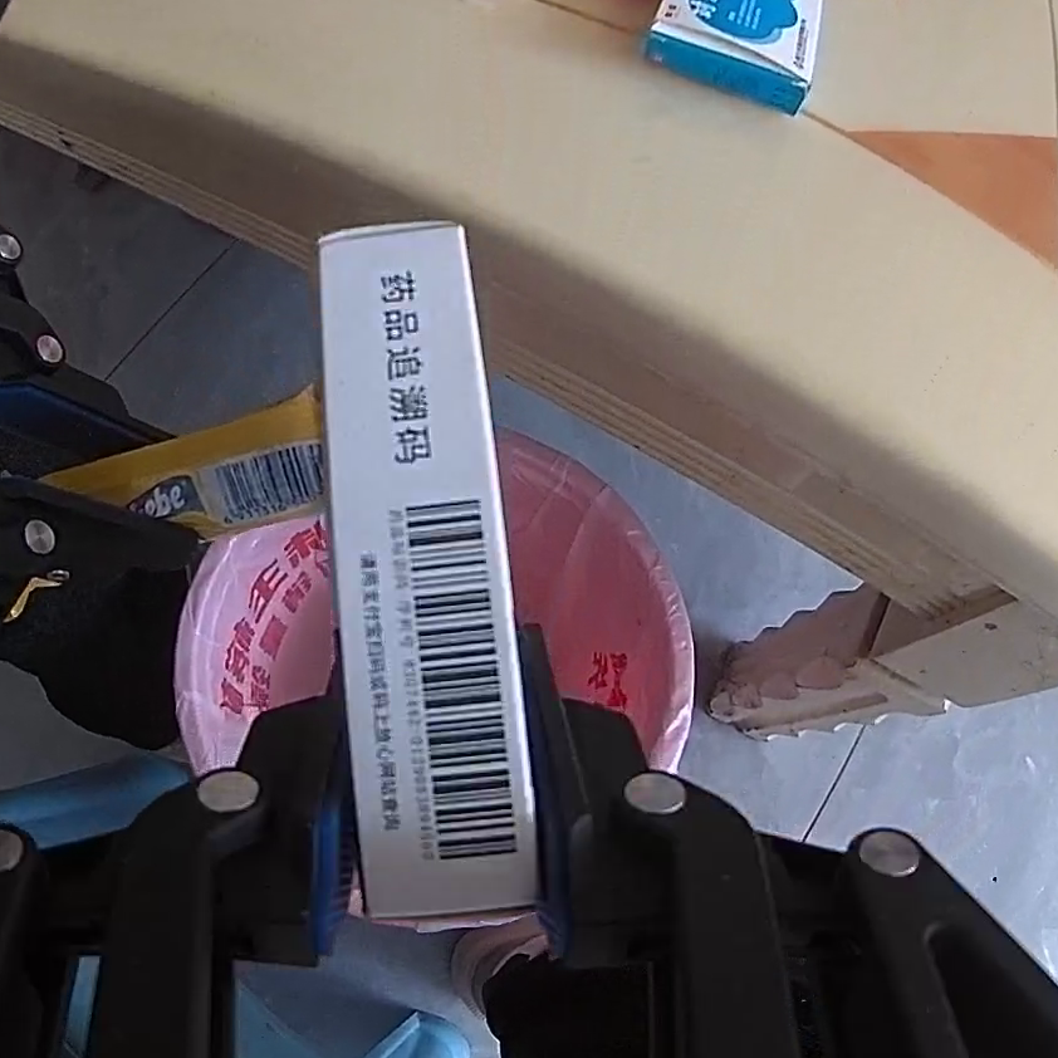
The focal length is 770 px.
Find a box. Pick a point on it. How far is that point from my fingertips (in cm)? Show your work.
Where the fingertips would meet: at (447, 667), depth ≈ 12.9 cm
Box: at (412, 475), depth ≈ 8.8 cm
Forward = object depth - fingertip depth = 8.8 - 12.9 = -4.1 cm
Right of the fingertips ≈ -0.4 cm
Down from the fingertips ≈ -3.4 cm
Total distance = sqrt(forward^2 + right^2 + down^2) = sqrt((-4.1)^2 + (-0.4)^2 + (-3.4)^2) = 5.3 cm
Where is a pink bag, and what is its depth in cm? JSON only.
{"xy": [593, 578], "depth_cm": 43.4}
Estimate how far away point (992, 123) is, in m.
0.253
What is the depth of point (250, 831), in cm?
7.4
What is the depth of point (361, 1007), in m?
0.510
